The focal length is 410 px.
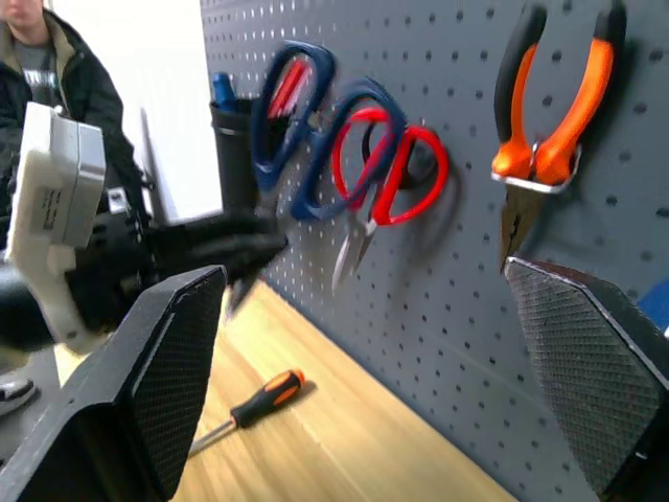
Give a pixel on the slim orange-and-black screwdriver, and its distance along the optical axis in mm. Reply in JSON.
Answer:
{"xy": [257, 403], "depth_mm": 422}

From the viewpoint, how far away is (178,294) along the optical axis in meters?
0.078

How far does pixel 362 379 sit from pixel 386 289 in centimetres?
10.7

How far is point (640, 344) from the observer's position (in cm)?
6.4

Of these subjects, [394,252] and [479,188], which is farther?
[394,252]

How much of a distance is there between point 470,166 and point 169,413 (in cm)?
28.3

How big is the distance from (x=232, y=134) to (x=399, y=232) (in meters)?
0.193

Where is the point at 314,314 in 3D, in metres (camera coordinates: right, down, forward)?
(-0.022, 0.092, 0.590)

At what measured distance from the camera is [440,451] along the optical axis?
37.3cm

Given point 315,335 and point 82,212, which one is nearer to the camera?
point 82,212

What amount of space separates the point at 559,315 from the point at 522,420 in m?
0.306

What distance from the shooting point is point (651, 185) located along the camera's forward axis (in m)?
0.215

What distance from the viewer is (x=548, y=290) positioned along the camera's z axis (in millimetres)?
87

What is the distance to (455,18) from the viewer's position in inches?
11.12

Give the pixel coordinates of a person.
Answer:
(41, 63)

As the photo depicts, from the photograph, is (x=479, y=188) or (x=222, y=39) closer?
(x=479, y=188)

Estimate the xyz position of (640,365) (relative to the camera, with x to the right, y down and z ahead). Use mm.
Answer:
(47, 17, 62)

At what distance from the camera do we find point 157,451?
65 mm

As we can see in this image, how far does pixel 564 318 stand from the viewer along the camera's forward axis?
0.264ft
